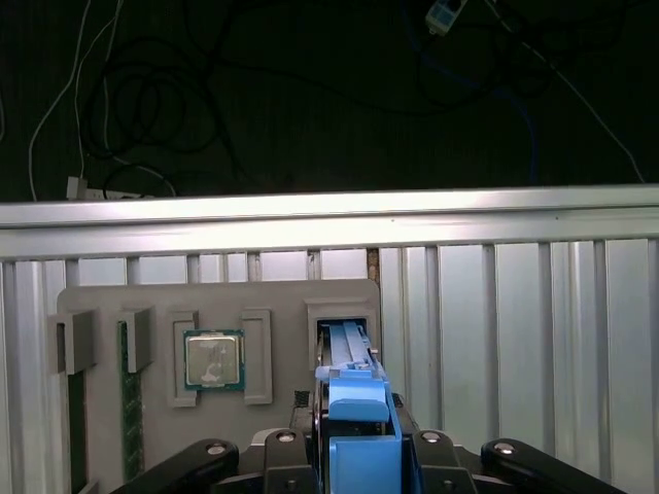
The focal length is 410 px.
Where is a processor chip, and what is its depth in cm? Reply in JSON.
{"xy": [213, 352], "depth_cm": 25.1}
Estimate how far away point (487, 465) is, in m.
0.105
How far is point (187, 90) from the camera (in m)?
1.090
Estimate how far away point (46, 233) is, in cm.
26.6
